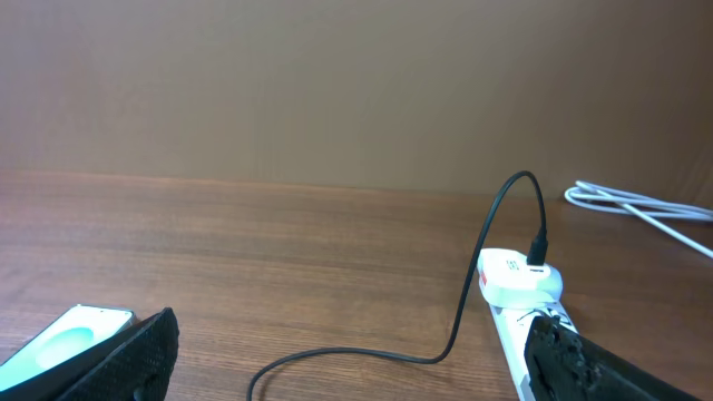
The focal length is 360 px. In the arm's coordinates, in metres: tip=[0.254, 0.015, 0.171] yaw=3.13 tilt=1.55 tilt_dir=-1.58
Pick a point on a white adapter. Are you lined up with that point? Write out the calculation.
White adapter: pixel (520, 287)
Spot straight below the gripper: below the picture
Offset right in the picture ≈ 0.156 m
Offset up in the picture ≈ 0.191 m
Picture right, in the arm's axes = (cos(yaw), sin(yaw)) = (cos(3.13), sin(3.13)) = (-1.000, 0.012)
Picture up, in the arm's axes = (-sin(yaw), cos(yaw)) = (-0.012, -1.000)
Move = offset right × picture right + offset up × picture up = 0.156 × (-1.000, 0.012) + 0.191 × (-0.012, -1.000) = (-0.158, -0.189) m
Target = tip + move = (0.254, 0.015) + (-0.158, -0.189) = (0.096, -0.174) m
Length of the move = √((-0.158)² + (-0.189)²) = 0.246 m
Lined up (within 0.02 m)? 0.246 ≥ 0.02, so no
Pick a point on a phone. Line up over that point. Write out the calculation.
Phone: pixel (87, 323)
Spot straight below the gripper: below the picture
Offset right in the picture ≈ -0.240 m
Offset up in the picture ≈ 0.175 m
Picture right, in the arm's axes = (cos(yaw), sin(yaw)) = (cos(3.13), sin(3.13)) = (-1.000, 0.012)
Picture up, in the arm's axes = (-sin(yaw), cos(yaw)) = (-0.012, -1.000)
Move = offset right × picture right + offset up × picture up = -0.240 × (-1.000, 0.012) + 0.175 × (-0.012, -1.000) = (0.238, -0.178) m
Target = tip + move = (0.254, 0.015) + (0.238, -0.178) = (0.492, -0.163) m
Length of the move = √(0.238² + (-0.178)²) = 0.297 m
Lined up to begin with (within 0.02 m)? 0.297 ≥ 0.02, so no
